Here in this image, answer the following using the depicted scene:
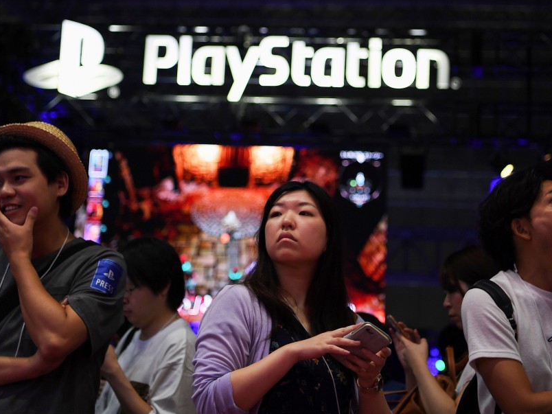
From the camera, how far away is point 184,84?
7.71 meters

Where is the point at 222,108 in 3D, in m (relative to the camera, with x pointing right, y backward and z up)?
(-0.74, -10.43, 1.36)

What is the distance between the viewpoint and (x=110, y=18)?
405 inches

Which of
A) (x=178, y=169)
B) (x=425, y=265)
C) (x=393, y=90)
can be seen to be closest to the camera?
(x=393, y=90)

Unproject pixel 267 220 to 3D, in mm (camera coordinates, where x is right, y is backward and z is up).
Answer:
(-26, -2302, -42)

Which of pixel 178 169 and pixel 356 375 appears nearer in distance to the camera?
pixel 356 375

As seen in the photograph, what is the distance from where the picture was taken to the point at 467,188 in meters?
12.2

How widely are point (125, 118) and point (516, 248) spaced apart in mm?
9257

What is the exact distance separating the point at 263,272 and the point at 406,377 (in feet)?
3.92

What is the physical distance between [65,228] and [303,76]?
5.40 m

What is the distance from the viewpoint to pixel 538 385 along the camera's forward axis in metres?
2.16

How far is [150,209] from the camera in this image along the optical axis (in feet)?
29.4

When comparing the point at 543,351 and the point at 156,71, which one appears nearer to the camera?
the point at 543,351

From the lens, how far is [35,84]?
807 centimetres

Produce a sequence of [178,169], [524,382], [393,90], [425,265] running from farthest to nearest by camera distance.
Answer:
[425,265] → [178,169] → [393,90] → [524,382]

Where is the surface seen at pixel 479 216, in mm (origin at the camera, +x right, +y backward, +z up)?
(687, -2554, -32)

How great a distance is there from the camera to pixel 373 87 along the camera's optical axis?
760 cm

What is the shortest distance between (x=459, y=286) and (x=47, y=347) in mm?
1670

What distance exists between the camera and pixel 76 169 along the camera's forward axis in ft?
7.97

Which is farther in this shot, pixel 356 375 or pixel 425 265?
pixel 425 265

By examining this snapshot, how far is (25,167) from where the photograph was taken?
7.50 feet

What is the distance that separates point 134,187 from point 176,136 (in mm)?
1014

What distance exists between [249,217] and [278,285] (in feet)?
21.8
